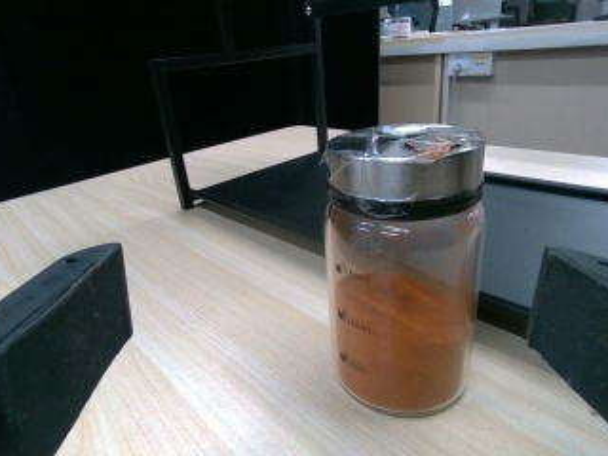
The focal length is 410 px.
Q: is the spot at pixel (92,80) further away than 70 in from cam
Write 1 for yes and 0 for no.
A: 0
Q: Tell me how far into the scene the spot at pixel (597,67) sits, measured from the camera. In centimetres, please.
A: 133.9 cm.
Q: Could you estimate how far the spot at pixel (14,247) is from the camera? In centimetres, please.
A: 37.7 cm.
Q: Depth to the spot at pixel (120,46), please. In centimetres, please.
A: 127.8 cm.
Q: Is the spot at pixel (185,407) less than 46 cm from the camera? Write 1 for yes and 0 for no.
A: 1
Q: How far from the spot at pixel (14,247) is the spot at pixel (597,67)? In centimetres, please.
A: 163.0 cm.
